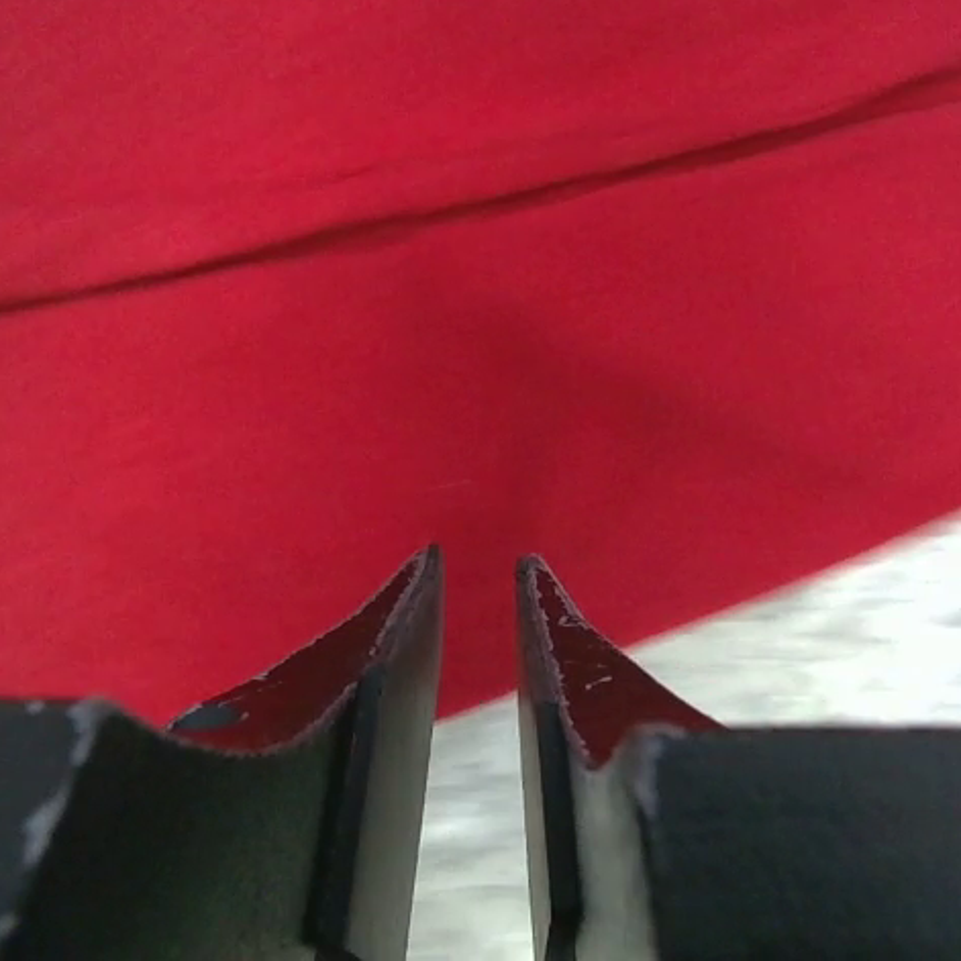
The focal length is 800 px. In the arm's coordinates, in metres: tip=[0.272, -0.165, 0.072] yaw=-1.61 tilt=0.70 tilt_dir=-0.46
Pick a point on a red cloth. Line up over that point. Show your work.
Red cloth: at (678, 288)
Where the gripper would land: (418, 497)
Gap right in the picture ≈ 0.068 m
Gap up in the picture ≈ 0.050 m
Picture right, in the arm's axes = (cos(yaw), sin(yaw)) = (cos(-1.61), sin(-1.61)) = (-0.039, -0.999)
Picture up, in the arm's axes = (-sin(yaw), cos(yaw)) = (0.999, -0.039)
Move = gap right × picture right + gap up × picture up = 0.068 × (-0.039, -0.999) + 0.050 × (0.999, -0.039) = (0.047, -0.070) m
Goal = tip + move = (0.272, -0.165) + (0.047, -0.070) = (0.319, -0.235) m
Distance to move = √(0.047² + (-0.070)²) = 0.084 m
Lined up already (within 0.02 m)? 0.084 ≥ 0.02, so no
